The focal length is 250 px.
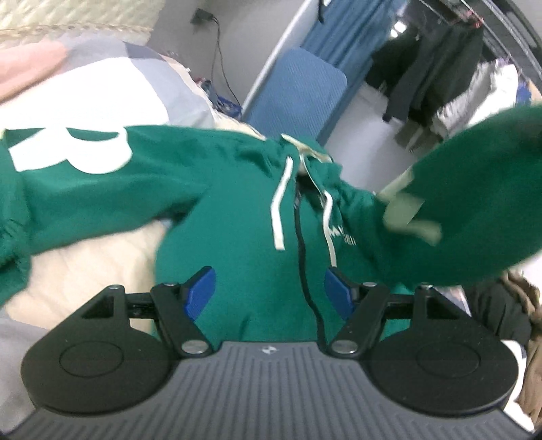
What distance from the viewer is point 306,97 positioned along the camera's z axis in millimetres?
1241

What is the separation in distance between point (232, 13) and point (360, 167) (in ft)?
5.961

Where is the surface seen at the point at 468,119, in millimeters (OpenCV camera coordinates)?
(1162, -590, 1084)

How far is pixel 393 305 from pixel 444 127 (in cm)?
183.2

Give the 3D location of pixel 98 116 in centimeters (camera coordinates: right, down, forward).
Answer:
(-29.2, -17.4, 33.4)

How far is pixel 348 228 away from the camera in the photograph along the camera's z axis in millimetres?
562

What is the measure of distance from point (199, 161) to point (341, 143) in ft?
6.768

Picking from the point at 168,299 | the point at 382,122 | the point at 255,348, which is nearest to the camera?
the point at 255,348

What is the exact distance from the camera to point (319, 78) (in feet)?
3.906

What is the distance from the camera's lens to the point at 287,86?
1224 mm

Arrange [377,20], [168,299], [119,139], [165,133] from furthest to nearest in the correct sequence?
[377,20], [165,133], [119,139], [168,299]

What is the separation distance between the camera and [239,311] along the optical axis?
0.271 m

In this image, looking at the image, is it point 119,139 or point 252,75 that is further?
point 252,75

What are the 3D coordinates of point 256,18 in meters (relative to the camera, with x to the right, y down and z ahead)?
(-0.075, -1.049, 1.030)

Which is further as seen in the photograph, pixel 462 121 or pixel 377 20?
pixel 377 20

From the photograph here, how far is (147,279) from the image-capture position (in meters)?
0.265

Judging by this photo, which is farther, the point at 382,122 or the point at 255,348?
the point at 382,122

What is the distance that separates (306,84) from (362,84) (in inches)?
40.25

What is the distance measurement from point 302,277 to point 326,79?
1182 mm

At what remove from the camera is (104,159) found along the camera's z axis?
0.944 ft

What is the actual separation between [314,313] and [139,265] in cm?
24.3

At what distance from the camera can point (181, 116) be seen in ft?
1.624

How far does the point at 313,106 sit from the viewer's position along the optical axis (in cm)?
126.2
